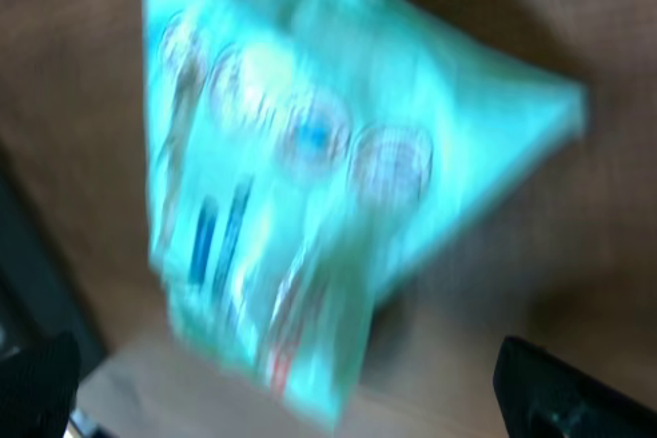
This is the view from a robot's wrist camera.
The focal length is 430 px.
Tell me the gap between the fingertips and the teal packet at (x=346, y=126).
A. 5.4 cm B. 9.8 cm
A.

